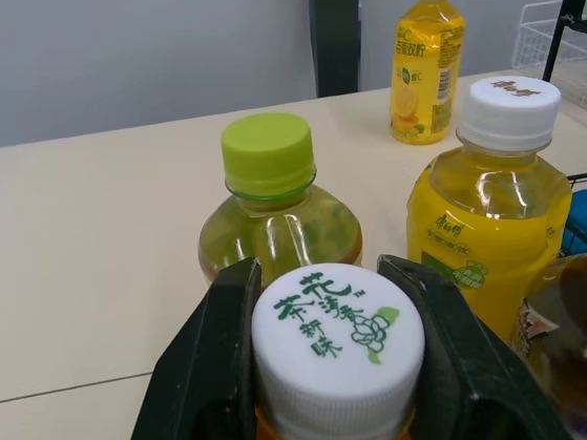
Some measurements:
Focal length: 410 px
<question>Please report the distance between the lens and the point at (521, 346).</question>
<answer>around 12 cm</answer>
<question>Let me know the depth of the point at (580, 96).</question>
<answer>around 49 cm</answer>
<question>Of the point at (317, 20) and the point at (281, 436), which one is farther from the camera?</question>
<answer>the point at (317, 20)</answer>
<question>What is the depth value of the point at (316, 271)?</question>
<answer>around 8 cm</answer>
